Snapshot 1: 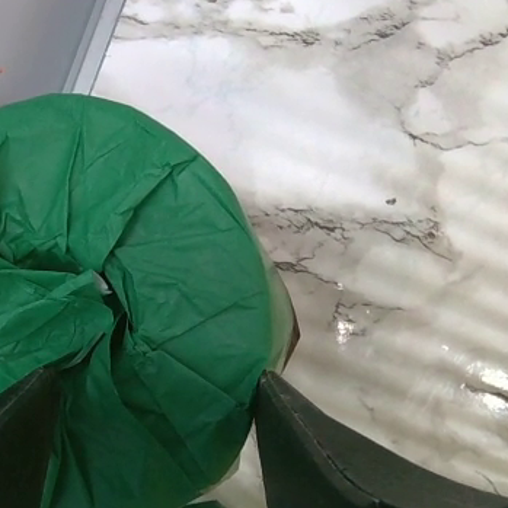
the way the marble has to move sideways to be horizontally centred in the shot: left.
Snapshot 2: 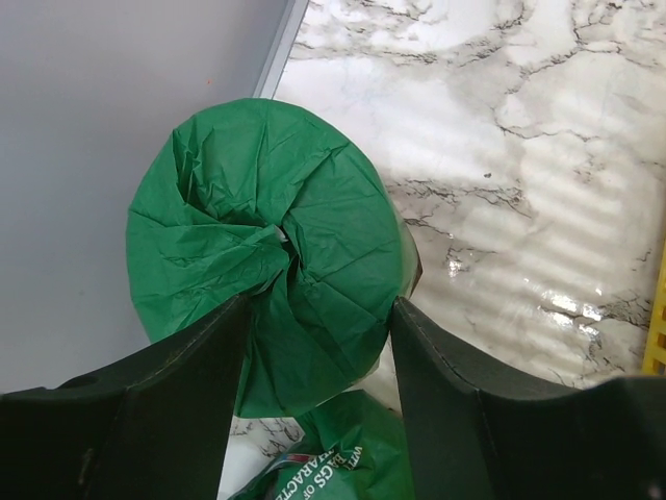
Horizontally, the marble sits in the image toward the right.
